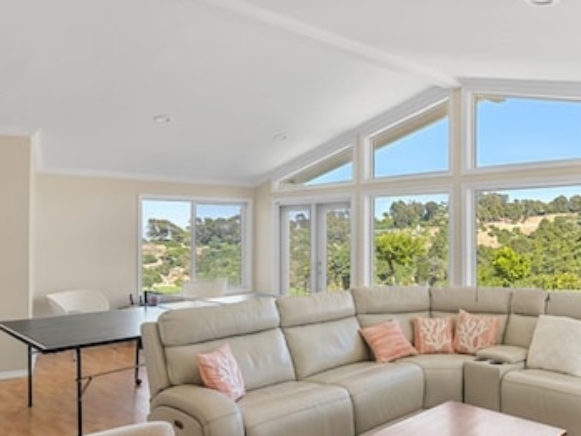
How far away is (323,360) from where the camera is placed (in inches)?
151

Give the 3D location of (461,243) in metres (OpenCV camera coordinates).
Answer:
(1.86, 0.28, 5.47)

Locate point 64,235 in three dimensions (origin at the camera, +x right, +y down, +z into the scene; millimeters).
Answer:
(-2747, 227, 7148)

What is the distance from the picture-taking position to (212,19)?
3780 mm

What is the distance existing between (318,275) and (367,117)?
239 cm

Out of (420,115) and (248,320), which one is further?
(420,115)

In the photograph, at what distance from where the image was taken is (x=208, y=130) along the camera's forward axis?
6.12 m

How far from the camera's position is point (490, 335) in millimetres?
4132

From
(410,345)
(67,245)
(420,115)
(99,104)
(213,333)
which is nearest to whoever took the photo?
(213,333)

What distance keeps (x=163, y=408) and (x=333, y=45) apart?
113 inches

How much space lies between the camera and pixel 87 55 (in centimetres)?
418

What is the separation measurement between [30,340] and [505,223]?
422 centimetres

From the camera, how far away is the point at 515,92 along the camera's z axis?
501cm

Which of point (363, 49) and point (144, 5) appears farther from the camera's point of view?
point (363, 49)

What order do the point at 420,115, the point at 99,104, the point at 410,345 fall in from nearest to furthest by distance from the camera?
the point at 410,345
the point at 99,104
the point at 420,115

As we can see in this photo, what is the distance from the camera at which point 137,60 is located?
432 cm

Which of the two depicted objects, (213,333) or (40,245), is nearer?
(213,333)

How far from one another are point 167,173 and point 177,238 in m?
0.96

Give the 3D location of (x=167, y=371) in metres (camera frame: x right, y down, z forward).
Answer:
(-0.69, 0.90, 3.22)

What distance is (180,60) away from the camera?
440cm

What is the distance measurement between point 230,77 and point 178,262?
12.5 ft

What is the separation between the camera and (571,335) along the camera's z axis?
11.5 ft

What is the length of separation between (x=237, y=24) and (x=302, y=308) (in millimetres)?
2097
